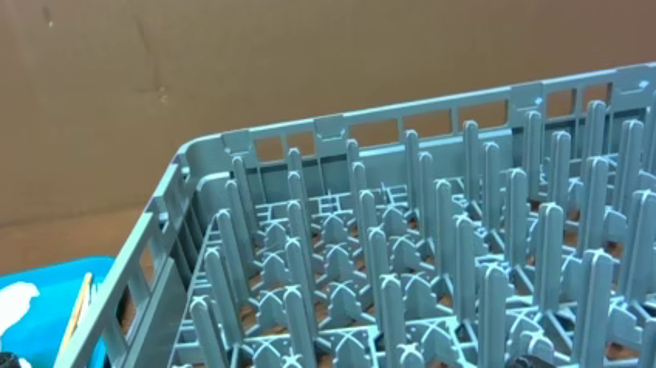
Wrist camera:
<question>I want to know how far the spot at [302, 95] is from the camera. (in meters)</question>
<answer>Roughly 0.592 meters.</answer>
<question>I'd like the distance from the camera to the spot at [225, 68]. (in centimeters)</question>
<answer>The depth is 57.1 centimeters.</answer>
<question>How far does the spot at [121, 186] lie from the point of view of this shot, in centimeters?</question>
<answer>Close to 61.4 centimeters.</answer>
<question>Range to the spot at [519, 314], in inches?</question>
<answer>I'd say 13.3 inches.</answer>
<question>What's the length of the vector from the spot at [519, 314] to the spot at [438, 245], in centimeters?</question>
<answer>Around 7.6 centimeters, point to point.</answer>
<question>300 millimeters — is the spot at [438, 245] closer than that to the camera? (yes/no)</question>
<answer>No.</answer>
